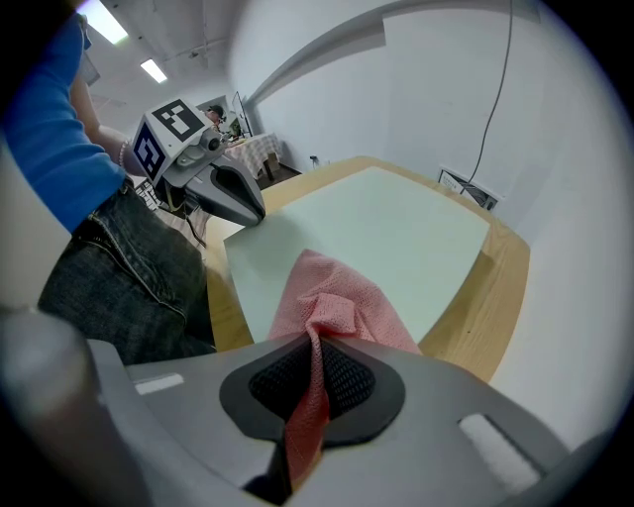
Query: Estimate the real-world distance between the spot at (327, 264) and the pink cloth at (337, 296). In centimetres, please.
Result: 3.3
Query: What's the depth of the spot at (327, 264) in this frame? In centimetres, please.
Result: 14.2
Query: Estimate how far the spot at (298, 185) lies from the spot at (331, 160) in the physical scene. In centimetres, please.
Result: 129.6
